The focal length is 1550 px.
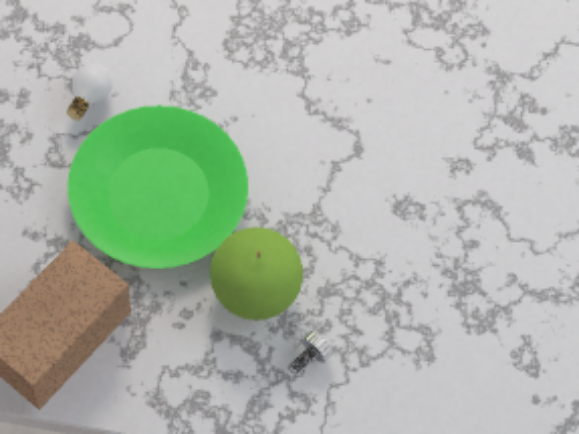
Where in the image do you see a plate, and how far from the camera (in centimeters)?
(158, 186), 146.0 centimeters

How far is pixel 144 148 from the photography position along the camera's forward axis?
4.839ft

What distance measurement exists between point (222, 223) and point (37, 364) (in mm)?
232

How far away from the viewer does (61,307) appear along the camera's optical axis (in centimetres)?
133.4

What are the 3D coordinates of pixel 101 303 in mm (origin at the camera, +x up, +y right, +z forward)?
(-75, -163, 1338)

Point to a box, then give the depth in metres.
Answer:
(55,323), 1.327 metres

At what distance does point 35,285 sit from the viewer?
4.400ft

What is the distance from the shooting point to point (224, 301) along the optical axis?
4.499ft

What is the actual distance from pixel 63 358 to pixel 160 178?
0.222 metres

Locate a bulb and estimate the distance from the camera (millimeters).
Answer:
(89, 89), 1467 millimeters

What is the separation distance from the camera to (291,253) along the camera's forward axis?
1372 mm

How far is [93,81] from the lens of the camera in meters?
1.466

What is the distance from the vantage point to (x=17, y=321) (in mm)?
1326

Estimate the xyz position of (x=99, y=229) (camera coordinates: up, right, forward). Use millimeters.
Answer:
(-11, -175, 1426)

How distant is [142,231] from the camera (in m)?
1.439
